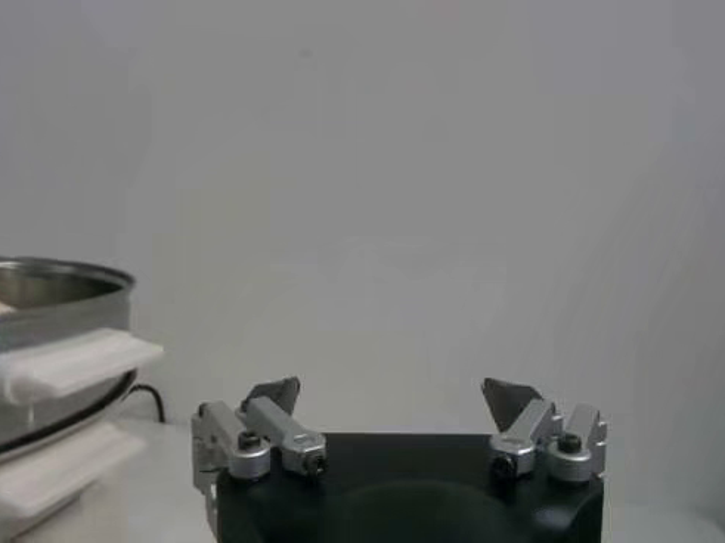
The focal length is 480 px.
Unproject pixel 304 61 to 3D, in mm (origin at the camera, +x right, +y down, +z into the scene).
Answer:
(-66, -239, 550)

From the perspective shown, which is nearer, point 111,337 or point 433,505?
point 433,505

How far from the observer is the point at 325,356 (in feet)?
1.863

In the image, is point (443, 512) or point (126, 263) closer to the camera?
point (443, 512)

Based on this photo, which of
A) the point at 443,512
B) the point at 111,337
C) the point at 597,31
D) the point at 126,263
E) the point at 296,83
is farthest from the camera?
the point at 126,263

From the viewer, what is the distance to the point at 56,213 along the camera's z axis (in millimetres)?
640

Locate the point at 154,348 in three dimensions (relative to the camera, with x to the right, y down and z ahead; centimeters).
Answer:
(-13.0, 4.8, 30.3)

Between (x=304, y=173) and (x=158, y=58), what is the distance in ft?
0.782

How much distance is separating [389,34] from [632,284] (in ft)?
1.206

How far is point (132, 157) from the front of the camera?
2.001 feet

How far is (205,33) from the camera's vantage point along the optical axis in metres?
0.577

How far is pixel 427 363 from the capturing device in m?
0.540

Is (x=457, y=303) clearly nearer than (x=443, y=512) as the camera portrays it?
No

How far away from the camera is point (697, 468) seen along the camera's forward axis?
1.602 ft

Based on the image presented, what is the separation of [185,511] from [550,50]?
1.870ft

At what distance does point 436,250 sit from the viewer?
0.525 metres

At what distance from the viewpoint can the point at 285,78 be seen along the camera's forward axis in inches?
21.90

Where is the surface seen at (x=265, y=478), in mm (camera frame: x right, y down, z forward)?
(-28, 60, 140)

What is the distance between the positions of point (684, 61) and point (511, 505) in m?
0.497

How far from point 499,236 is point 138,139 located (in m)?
0.455

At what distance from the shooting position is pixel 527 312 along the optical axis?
20.05 inches

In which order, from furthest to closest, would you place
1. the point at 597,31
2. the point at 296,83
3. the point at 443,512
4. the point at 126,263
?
the point at 126,263, the point at 296,83, the point at 597,31, the point at 443,512

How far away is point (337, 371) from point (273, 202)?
21.1 cm
